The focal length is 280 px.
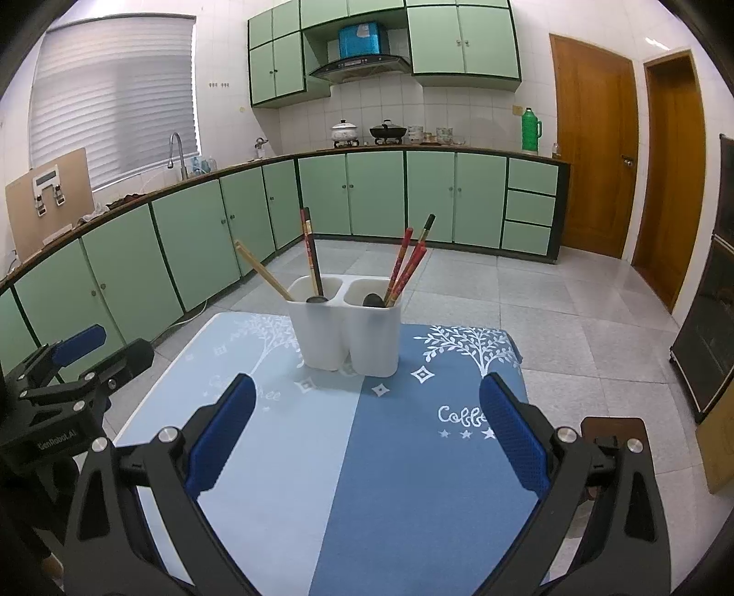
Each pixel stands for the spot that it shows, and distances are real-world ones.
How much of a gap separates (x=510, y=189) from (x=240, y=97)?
8.032 feet

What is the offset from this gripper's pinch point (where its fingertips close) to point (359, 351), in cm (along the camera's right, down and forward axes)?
(-1.2, 3.1, 23.7)

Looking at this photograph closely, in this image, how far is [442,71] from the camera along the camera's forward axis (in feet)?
4.746

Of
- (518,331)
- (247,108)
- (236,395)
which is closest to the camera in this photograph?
(236,395)

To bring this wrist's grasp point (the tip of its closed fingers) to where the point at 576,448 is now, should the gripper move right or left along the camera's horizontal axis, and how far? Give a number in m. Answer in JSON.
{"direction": "right", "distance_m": 0.059}

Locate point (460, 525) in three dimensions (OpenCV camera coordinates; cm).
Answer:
(9.1, 22.3, 20.0)

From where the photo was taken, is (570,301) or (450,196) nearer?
(570,301)

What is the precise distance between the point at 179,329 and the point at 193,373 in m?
1.279

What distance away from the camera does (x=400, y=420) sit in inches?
12.71

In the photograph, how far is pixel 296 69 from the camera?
5.716ft

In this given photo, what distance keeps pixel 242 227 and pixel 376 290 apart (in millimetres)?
1657

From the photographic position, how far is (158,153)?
55.23 inches

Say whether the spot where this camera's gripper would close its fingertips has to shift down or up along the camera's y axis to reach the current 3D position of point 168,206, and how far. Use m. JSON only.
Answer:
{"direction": "up", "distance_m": 0.536}

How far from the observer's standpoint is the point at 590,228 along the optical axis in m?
1.944

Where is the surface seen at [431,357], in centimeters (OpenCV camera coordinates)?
(9.7, 8.8, 41.4)

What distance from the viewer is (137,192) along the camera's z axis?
51.97 inches

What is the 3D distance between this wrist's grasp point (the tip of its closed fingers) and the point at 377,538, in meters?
0.204

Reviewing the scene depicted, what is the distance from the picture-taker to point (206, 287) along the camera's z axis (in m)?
1.527

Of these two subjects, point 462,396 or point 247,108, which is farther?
point 247,108

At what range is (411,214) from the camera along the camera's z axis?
6.731 feet

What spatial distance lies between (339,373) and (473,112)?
2.433m

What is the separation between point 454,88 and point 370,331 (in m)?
2.463

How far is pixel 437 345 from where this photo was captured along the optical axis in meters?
0.434

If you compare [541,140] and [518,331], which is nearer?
[518,331]

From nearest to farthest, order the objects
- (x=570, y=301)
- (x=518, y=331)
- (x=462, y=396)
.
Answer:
1. (x=462, y=396)
2. (x=518, y=331)
3. (x=570, y=301)

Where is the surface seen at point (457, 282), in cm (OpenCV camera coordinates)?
(54.0, -10.7, 164.8)

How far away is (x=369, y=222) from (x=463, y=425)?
2.058 m
